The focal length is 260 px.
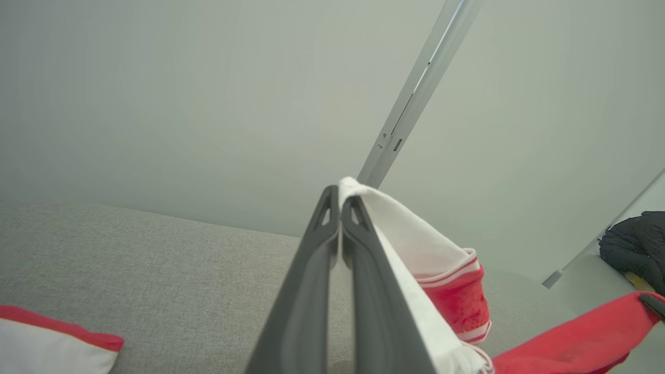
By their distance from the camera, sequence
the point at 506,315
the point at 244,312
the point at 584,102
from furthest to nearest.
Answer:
the point at 584,102, the point at 506,315, the point at 244,312

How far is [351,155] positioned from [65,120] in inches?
23.51

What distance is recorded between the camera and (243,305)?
0.27 meters

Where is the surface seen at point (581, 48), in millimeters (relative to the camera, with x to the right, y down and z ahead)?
(625, -329, 600)

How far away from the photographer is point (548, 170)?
0.77 m

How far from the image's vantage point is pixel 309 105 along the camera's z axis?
0.55 m

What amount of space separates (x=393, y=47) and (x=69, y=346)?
0.61 m

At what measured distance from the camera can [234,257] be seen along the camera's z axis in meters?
0.32

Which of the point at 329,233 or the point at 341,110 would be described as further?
the point at 341,110

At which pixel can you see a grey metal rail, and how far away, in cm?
[416, 94], 59.2 cm

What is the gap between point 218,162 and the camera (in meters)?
0.58

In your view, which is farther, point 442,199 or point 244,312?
point 442,199

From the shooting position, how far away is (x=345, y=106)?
0.57 metres

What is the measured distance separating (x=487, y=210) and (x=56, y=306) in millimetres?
956

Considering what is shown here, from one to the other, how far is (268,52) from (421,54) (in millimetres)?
323

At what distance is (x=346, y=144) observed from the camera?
614mm

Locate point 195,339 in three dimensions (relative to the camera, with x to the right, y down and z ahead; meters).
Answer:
(-0.123, 0.145, 0.221)

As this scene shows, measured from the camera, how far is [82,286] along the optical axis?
22.1 cm
